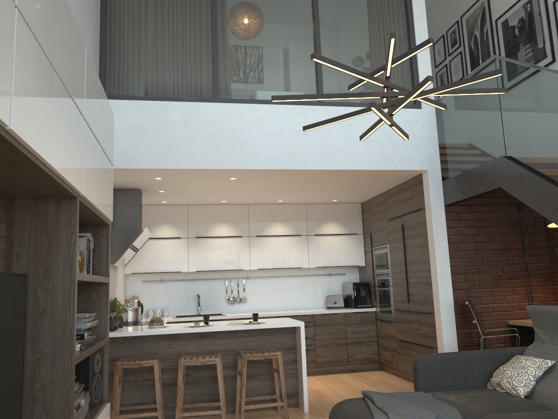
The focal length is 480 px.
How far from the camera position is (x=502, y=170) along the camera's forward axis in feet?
14.1

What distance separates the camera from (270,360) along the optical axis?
4.88m

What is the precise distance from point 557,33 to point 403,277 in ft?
10.4

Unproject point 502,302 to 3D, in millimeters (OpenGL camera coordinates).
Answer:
(2407, -1002, -5212)

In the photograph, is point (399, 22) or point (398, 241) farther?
point (398, 241)

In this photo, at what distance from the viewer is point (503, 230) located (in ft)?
17.6

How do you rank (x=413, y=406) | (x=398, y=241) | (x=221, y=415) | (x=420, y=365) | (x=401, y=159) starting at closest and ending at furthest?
(x=413, y=406) < (x=420, y=365) < (x=221, y=415) < (x=401, y=159) < (x=398, y=241)

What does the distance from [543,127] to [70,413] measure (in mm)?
3822

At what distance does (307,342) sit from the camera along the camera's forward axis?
21.5ft

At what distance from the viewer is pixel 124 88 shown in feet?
16.0

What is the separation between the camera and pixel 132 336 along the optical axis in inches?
184

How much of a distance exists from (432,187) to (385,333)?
2.26 m

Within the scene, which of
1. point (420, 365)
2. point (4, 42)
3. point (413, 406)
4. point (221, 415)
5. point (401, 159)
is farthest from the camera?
point (401, 159)

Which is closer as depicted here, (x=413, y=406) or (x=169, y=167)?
(x=413, y=406)

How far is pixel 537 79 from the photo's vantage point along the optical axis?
3923 millimetres

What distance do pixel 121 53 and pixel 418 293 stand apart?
13.6ft

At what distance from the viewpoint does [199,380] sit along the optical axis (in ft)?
15.5

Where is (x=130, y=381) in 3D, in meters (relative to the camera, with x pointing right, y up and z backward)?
(-1.42, -1.64, -4.61)

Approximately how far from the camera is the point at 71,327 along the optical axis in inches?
88.6

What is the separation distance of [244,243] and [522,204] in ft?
11.8

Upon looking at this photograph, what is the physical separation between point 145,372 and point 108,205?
2198 mm

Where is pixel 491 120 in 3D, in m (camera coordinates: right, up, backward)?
(1.99, 0.83, -4.51)

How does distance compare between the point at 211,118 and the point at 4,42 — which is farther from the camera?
the point at 211,118
